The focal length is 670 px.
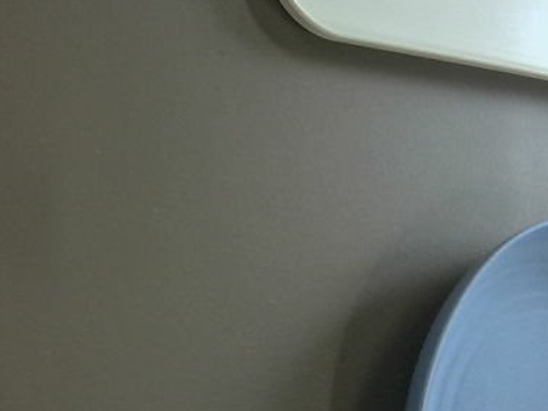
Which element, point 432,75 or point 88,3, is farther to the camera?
point 432,75

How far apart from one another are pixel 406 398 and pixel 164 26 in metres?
0.18

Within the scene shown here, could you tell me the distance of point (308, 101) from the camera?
27.5 cm

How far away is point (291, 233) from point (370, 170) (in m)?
0.05

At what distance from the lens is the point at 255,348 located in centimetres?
25.5

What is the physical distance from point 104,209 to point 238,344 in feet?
0.23

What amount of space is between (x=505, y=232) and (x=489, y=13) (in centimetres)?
10.9

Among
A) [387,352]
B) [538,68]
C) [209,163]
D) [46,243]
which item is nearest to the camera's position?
[46,243]

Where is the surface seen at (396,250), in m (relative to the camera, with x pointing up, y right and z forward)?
(-0.020, 0.054, 0.296)

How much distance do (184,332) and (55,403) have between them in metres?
0.05

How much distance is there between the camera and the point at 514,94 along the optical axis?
34.6cm

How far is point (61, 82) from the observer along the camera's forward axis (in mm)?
225

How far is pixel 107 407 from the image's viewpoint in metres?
0.23

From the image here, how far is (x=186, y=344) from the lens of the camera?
0.24m

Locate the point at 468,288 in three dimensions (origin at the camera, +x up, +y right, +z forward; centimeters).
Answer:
(-3.4, 8.0, 27.9)

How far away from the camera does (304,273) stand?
0.27m

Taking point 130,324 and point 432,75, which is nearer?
point 130,324

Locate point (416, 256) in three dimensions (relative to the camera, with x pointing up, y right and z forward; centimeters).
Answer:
(-2.3, 6.4, 30.2)

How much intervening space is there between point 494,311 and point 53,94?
0.708ft

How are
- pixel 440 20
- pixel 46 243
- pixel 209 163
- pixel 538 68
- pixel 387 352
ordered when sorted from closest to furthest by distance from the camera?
pixel 46 243, pixel 209 163, pixel 387 352, pixel 440 20, pixel 538 68

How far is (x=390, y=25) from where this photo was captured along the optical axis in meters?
0.30

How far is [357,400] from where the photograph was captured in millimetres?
279

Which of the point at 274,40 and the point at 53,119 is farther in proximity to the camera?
the point at 274,40
